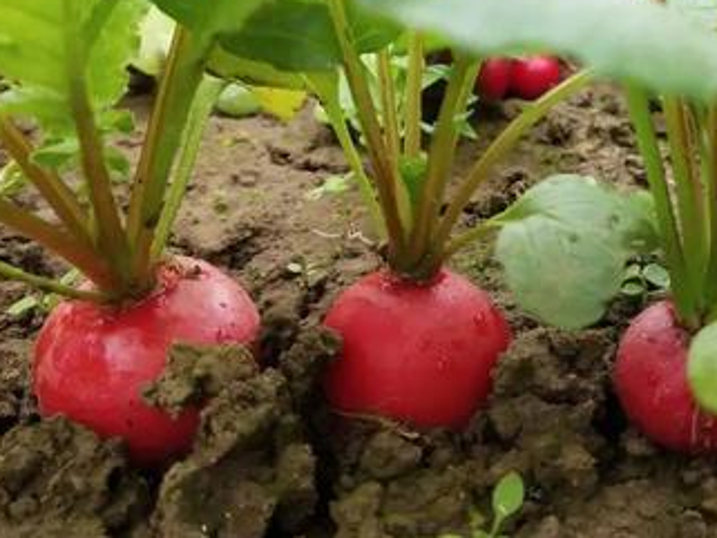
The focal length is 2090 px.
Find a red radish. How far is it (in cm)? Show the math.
Location: (137, 356)
Endpoints: (43, 416), (237, 284)
Size in the image = √((237 − 43)² + (416 − 284)²) = 235 px
Actual size ≈ 3.4 cm
Depth = focal length × actual size ÷ size in the image = 2090 × 3.4 ÷ 235 = 30.2 cm
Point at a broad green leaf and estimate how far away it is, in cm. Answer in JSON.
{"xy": [552, 16], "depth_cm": 21.4}
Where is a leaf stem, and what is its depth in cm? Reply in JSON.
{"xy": [367, 121], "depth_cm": 30.8}
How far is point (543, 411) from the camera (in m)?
0.303
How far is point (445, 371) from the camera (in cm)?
30.5
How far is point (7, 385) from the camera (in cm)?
32.3
